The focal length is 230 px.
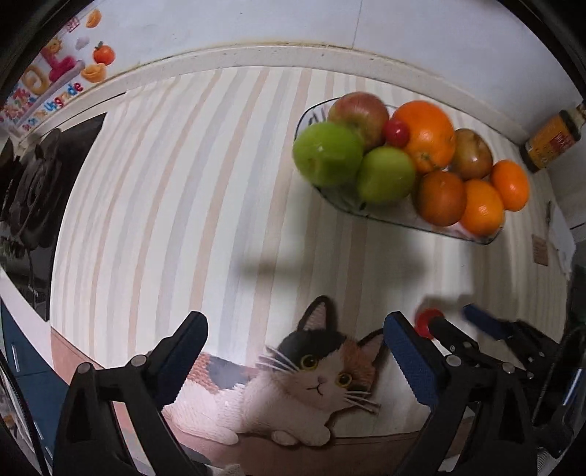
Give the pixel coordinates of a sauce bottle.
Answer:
(553, 137)

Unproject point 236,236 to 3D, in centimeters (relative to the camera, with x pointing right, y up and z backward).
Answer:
(-5.4, 1.2, -20.8)

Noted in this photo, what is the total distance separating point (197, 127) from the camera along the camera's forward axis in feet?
0.78

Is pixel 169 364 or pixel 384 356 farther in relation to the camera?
pixel 384 356

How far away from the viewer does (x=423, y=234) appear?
207 millimetres

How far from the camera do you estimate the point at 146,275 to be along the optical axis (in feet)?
0.66

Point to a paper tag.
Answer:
(540,249)

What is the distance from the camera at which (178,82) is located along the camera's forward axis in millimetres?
260

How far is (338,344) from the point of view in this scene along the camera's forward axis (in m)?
0.19

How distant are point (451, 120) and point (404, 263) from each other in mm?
260

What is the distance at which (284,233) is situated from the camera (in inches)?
8.18

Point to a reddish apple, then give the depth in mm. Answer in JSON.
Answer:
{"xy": [359, 114], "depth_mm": 163}

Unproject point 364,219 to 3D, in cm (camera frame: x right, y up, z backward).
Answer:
(6.9, 2.8, -21.0)

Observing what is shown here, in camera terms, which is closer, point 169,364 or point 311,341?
point 169,364

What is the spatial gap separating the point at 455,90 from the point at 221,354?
47.8 cm

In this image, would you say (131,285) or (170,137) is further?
(170,137)

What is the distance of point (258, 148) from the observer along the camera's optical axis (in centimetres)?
22.7

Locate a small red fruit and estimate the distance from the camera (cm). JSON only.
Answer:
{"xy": [396, 133], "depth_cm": 15.2}

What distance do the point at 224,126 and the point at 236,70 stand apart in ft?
0.43

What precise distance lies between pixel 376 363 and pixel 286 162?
0.721 ft

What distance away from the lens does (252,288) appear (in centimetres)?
19.8

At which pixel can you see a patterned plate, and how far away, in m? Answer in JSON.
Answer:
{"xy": [366, 214], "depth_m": 0.184}

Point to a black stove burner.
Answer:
(33, 198)
